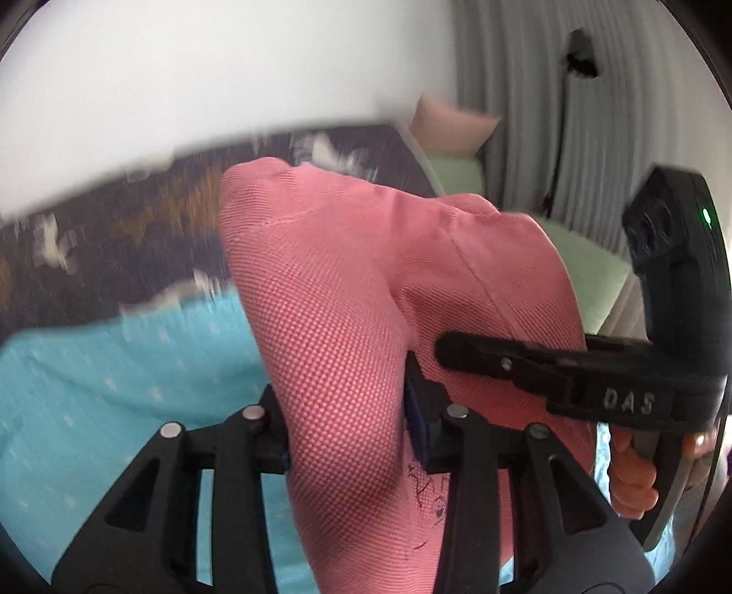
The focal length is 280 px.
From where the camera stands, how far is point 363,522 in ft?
0.208

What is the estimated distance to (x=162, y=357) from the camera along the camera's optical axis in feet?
1.467

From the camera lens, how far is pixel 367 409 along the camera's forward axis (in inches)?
3.12

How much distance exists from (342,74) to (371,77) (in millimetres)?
126

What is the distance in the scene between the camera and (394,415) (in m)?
0.083

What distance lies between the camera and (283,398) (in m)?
0.081

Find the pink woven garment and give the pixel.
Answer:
(389, 292)

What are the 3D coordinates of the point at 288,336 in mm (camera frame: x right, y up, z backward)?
(-21, -15, -86)

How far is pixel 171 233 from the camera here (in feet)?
2.008

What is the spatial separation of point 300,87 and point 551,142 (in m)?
0.959

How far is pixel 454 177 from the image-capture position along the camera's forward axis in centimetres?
97.3

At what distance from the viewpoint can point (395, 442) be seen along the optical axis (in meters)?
0.079

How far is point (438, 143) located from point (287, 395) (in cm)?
107.6

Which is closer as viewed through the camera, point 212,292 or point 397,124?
point 212,292

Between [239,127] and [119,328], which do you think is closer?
[119,328]

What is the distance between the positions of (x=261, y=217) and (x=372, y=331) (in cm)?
6.9

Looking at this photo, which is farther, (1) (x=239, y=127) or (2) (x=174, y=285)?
(1) (x=239, y=127)

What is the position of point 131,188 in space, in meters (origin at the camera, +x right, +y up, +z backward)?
(-0.667, 0.305, -0.609)
